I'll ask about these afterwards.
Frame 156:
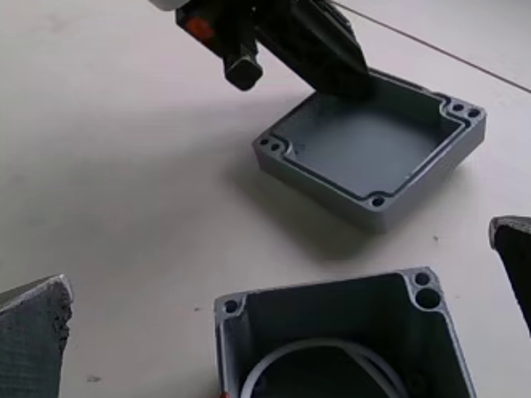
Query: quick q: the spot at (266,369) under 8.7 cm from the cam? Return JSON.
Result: {"estimate": false}
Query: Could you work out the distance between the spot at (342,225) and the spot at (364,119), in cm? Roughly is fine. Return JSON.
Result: {"estimate_cm": 6}
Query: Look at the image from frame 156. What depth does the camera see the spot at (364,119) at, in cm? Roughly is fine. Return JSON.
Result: {"estimate_cm": 29}
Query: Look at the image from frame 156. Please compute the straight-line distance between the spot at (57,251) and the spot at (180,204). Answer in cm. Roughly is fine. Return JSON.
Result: {"estimate_cm": 6}
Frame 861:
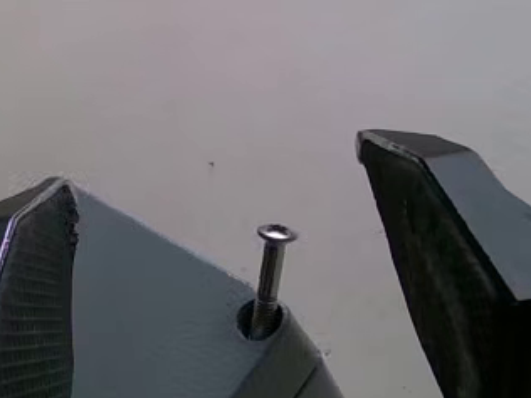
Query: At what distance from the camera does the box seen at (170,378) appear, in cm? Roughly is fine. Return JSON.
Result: {"estimate_cm": 11}
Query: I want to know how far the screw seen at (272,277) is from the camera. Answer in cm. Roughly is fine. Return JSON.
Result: {"estimate_cm": 10}
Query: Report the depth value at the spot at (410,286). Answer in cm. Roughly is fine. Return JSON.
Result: {"estimate_cm": 10}
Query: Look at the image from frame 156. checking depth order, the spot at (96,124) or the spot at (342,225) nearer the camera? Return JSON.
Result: {"estimate": "spot at (342,225)"}
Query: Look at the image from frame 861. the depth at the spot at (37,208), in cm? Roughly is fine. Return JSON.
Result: {"estimate_cm": 9}
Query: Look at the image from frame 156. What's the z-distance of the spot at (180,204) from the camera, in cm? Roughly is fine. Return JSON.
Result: {"estimate_cm": 27}
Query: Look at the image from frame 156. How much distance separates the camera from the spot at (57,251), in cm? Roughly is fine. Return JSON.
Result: {"estimate_cm": 26}
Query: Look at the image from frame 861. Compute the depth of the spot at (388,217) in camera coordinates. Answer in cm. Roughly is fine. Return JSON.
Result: {"estimate_cm": 11}
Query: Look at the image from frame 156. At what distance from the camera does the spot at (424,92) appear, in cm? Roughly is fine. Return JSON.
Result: {"estimate_cm": 27}
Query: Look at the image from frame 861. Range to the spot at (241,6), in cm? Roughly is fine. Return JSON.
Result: {"estimate_cm": 26}
